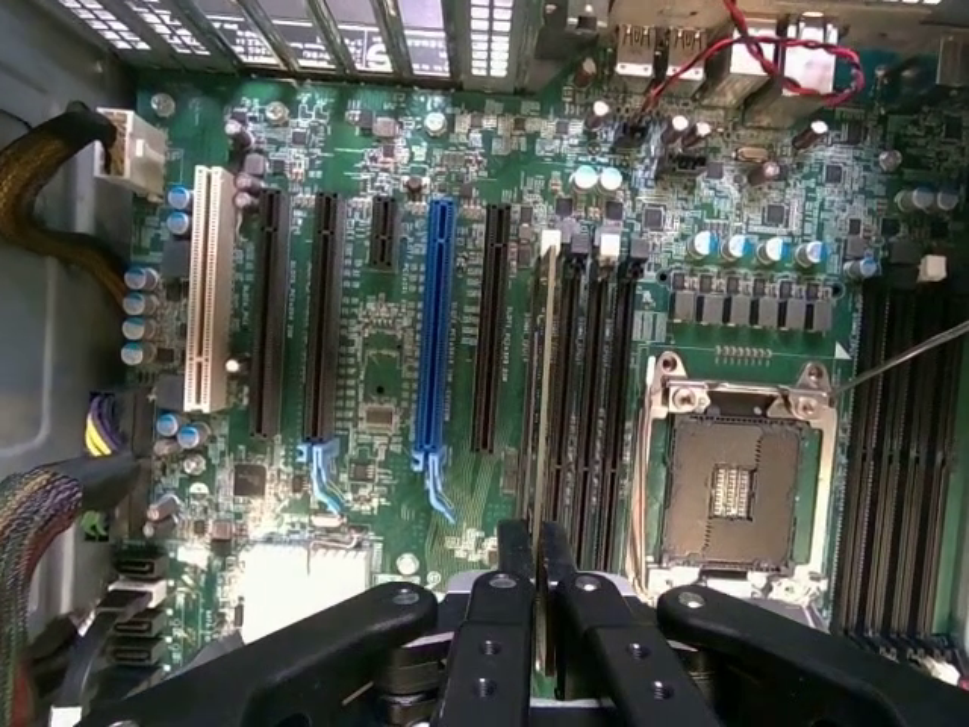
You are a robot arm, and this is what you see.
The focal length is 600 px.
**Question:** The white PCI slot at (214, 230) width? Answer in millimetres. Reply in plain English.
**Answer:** I'd estimate 14 millimeters.

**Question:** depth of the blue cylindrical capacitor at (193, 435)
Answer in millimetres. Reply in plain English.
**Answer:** Somewhere near 213 millimeters.

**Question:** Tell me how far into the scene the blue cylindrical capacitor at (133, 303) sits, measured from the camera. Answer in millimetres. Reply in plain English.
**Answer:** Around 209 millimeters.

